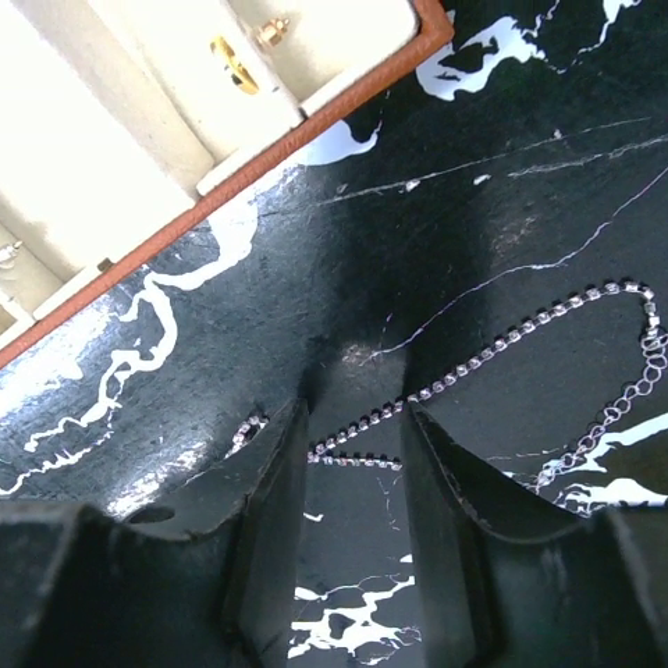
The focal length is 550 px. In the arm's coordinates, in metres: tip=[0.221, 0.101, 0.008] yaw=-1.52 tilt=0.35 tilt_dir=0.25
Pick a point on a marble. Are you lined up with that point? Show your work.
Marble: pixel (581, 145)
Going straight down, the gripper lands at: (353, 404)
Error right in the image ~ 0.049 m
Error up in the image ~ 0.071 m
Image right, in the arm's axes = (cos(yaw), sin(yaw)) = (cos(-1.52), sin(-1.52)) = (0.051, -0.999)
Image up, in the arm's axes = (-sin(yaw), cos(yaw)) = (0.999, 0.051)
Move = error right * image right + error up * image up = 0.049 * (0.051, -0.999) + 0.071 * (0.999, 0.051) = (0.073, -0.045) m
Goal = tip + move = (0.221, 0.101) + (0.073, -0.045) = (0.294, 0.056) m
Length of the move = sqrt(0.073**2 + (-0.045)**2) = 0.086 m
Lined up (within 0.02 m)? 0.086 >= 0.02, so no
